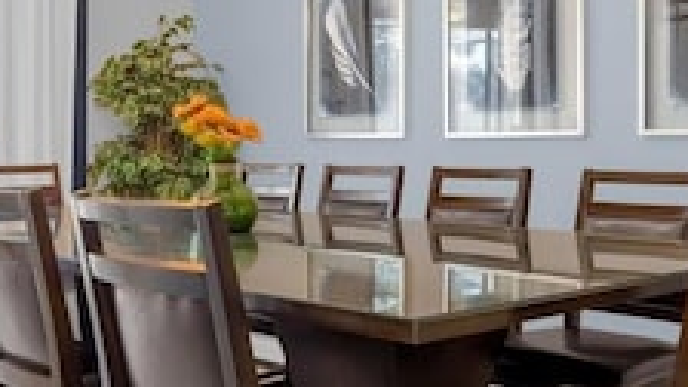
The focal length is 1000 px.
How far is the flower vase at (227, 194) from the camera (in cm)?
263.9
